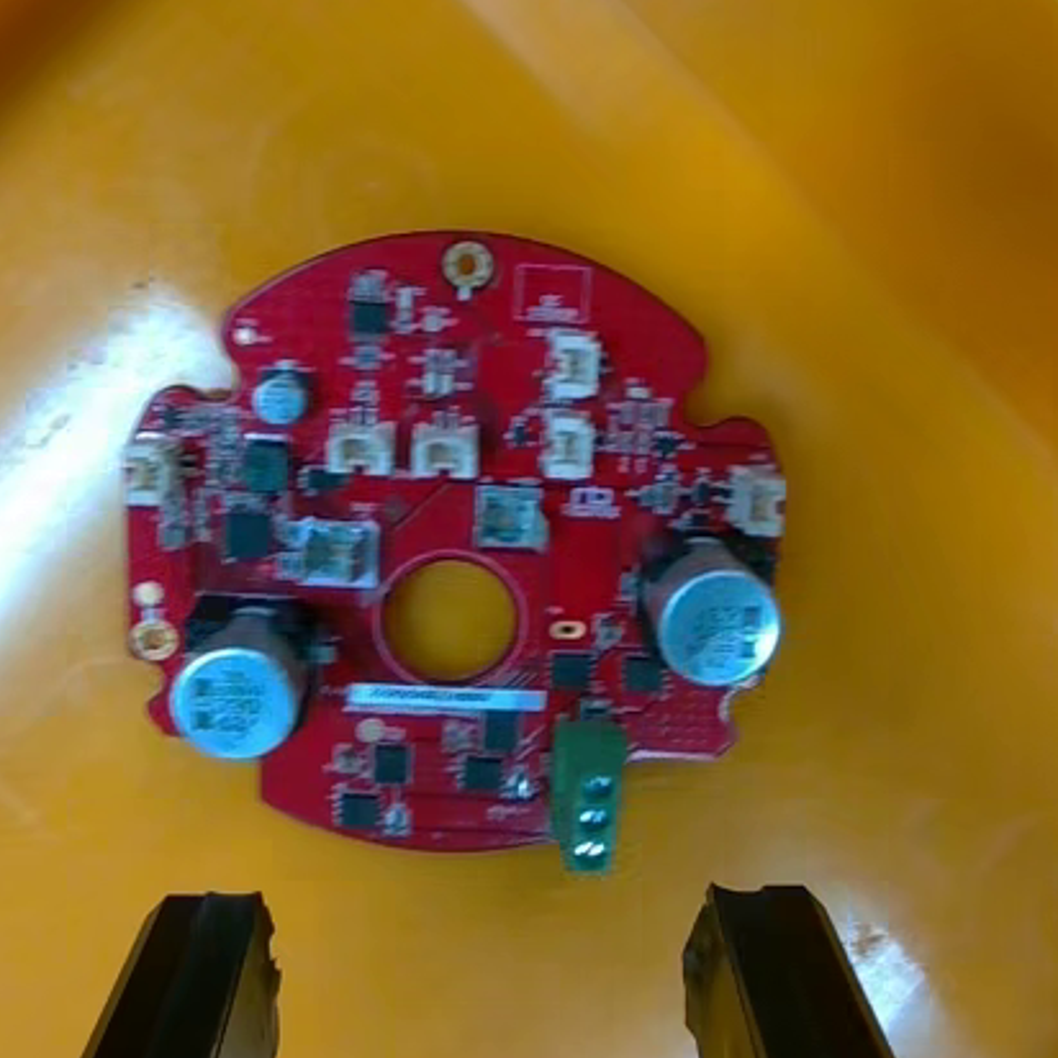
Input: If I'm looking through this camera, how far away is the green terminal block?
(A) 14 cm
(B) 8 cm
Output: A
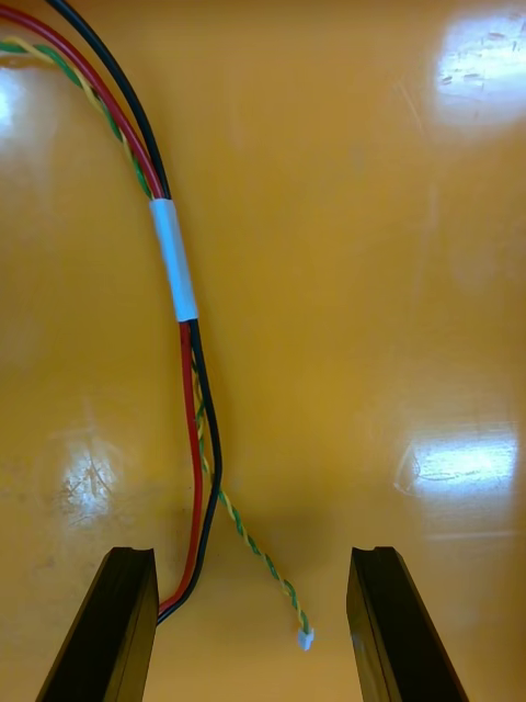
Input: If I'm looking through this camera, how far away is the white sleeve?
(A) 4 cm
(B) 9 cm
(C) 18 cm
Output: B
